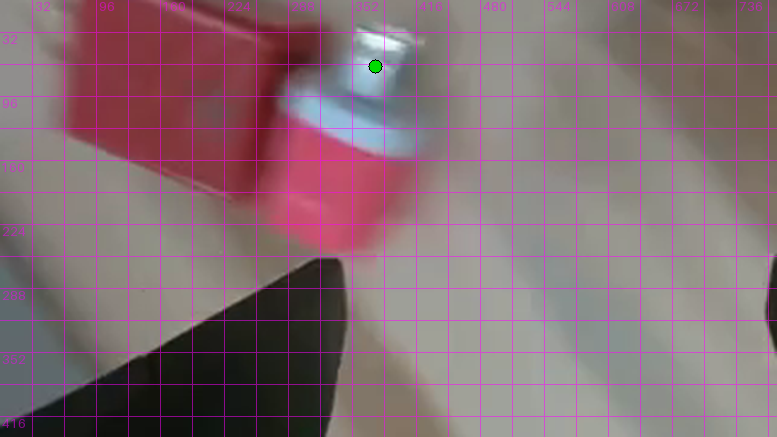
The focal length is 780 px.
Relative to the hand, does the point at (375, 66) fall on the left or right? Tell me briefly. Left for the point at (375, 66).
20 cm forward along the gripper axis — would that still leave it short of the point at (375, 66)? nope
